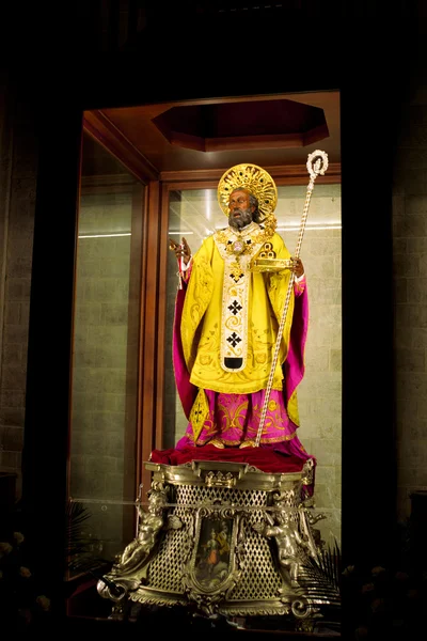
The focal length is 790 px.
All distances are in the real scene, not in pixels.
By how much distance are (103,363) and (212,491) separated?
1.19 m

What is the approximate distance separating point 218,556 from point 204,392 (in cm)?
100

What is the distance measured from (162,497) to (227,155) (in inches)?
88.4

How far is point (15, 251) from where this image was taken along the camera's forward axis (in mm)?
4172

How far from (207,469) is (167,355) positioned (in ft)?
4.88

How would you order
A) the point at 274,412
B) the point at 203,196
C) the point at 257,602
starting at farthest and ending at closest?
the point at 203,196
the point at 274,412
the point at 257,602

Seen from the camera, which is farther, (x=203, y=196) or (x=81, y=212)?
(x=203, y=196)

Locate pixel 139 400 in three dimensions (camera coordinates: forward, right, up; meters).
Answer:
(5.18, -0.49, -0.52)

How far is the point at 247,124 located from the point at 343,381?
202 centimetres

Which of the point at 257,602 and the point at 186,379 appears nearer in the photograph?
the point at 257,602

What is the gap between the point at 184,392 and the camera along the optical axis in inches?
182

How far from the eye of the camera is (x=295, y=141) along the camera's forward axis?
4.88 m

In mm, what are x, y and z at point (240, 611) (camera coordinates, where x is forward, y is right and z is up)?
(3670, 126, -1349)

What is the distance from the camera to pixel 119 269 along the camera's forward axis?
16.4ft

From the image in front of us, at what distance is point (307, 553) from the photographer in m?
3.86

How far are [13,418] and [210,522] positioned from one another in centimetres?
116

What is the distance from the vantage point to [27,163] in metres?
4.22

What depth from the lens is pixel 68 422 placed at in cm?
395

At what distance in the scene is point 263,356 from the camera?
14.6 feet

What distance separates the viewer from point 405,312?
3.62 m

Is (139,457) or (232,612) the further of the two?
(139,457)

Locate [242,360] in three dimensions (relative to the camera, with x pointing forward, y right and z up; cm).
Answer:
(442, 16, -22)

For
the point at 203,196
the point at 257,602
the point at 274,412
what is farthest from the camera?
the point at 203,196
